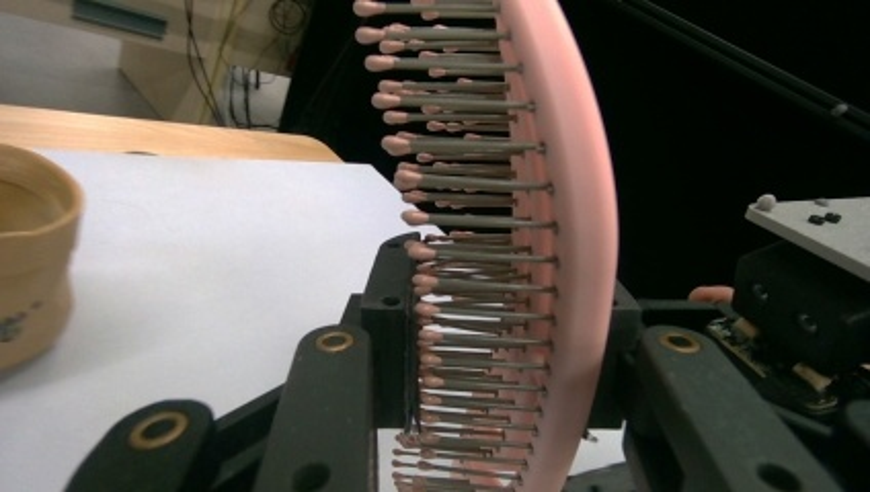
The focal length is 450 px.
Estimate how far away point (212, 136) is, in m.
0.48
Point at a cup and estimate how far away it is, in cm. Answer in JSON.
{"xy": [40, 191], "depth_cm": 19.3}
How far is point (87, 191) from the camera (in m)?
0.30
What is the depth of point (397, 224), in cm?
48.2
